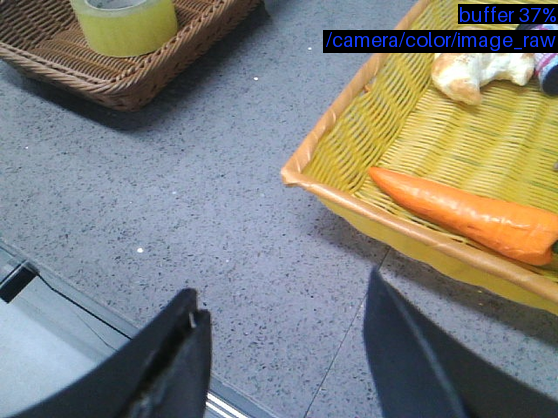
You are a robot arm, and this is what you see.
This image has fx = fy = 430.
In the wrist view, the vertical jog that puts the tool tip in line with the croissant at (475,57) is 53 mm up.
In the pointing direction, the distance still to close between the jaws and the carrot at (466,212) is 191 mm.
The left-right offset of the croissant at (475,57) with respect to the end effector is 186 mm right.
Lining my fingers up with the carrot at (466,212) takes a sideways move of 133 mm right.
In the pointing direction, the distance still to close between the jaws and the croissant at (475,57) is 342 mm.
